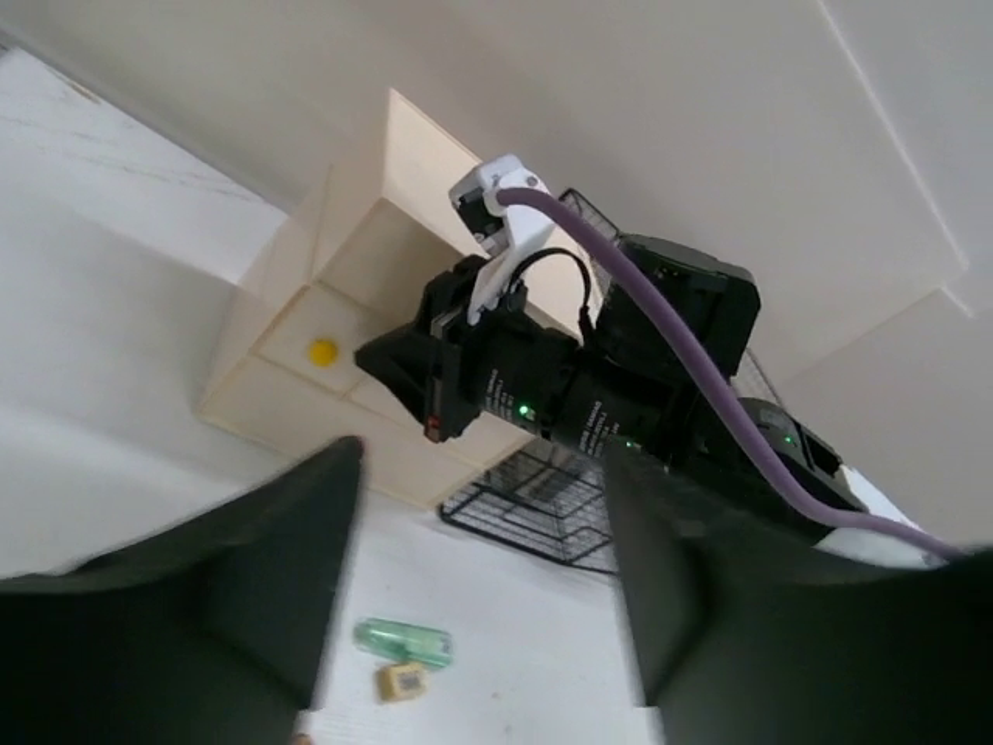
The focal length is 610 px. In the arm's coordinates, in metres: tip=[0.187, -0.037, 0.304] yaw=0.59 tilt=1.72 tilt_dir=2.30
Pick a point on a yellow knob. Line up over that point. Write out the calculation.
Yellow knob: at (321, 353)
Going straight down, the gripper lands: below the picture
Gap right in the picture ≈ 0.012 m
Gap up in the picture ≈ 0.234 m
Picture right, in the arm's axes = (cos(yaw), sin(yaw)) = (cos(0.59), sin(0.59)) = (0.831, 0.556)
Picture up, in the arm's axes = (-sin(yaw), cos(yaw)) = (-0.556, 0.831)
Move = gap right × picture right + gap up × picture up = 0.012 × (0.831, 0.556) + 0.234 × (-0.556, 0.831) = (-0.120, 0.201) m
Goal = tip + move = (0.187, -0.037) + (-0.120, 0.201) = (0.067, 0.164) m
Distance to move = √((-0.120)² + 0.201²) = 0.234 m
Lined up to begin with (within 0.02 m)? 0.234 ≥ 0.02, so no
